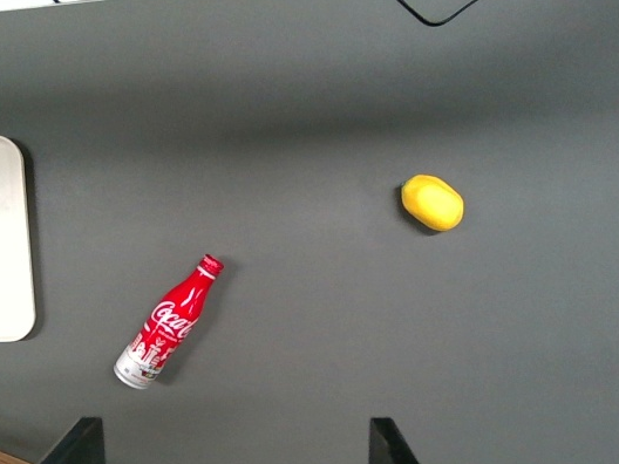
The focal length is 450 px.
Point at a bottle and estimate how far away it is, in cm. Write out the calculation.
Position in the image: (175, 316)
Endpoints: (126, 384), (215, 259)
Size in the image = √((215 − 126)² + (384 − 259)²) = 153 px
Real size ≈ 19.1 cm
Depth = focal length × real size / size in the image = 450 × 19.1 / 153 = 56.2 cm
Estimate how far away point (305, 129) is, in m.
0.571
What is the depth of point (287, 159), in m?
0.574
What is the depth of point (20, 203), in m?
0.585
